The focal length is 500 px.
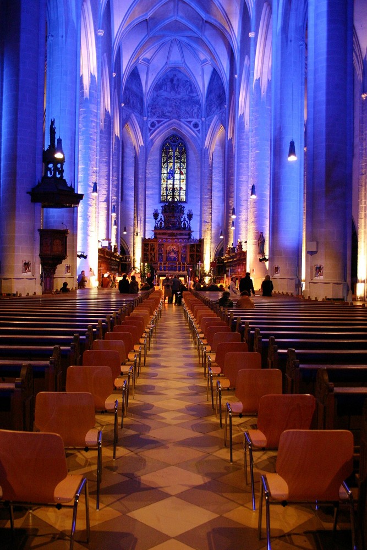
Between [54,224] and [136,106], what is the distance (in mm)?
28710

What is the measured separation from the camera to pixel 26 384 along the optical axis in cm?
342

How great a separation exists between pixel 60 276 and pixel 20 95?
7132mm

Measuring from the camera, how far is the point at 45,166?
15.5 meters

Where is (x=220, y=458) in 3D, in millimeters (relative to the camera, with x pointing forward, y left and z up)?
(4430, -326, -1620)

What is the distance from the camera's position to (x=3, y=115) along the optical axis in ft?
50.9

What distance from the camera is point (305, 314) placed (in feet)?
30.8

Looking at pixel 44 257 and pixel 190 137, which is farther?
pixel 190 137

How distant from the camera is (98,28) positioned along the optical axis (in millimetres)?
28141

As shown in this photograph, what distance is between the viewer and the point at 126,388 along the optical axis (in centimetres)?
583

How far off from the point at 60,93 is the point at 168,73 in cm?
2945

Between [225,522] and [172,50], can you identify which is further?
[172,50]

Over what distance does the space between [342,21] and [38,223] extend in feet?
36.1

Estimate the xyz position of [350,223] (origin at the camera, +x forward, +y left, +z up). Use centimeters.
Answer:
(1504, -501, 156)

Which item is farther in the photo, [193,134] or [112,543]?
[193,134]

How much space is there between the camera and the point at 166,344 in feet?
39.1

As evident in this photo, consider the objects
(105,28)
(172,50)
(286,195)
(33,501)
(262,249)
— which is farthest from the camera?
(172,50)

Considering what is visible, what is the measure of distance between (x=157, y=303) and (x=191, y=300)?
124 centimetres

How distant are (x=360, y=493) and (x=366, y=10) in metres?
27.2

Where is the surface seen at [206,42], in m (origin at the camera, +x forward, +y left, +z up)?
(39.28, -1.81, 18.20)

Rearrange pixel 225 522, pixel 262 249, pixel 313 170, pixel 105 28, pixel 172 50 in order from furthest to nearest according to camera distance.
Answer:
pixel 172 50
pixel 105 28
pixel 262 249
pixel 313 170
pixel 225 522

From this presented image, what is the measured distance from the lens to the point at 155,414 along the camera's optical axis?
19.0ft

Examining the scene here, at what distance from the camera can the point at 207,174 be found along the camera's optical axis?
46.1 meters
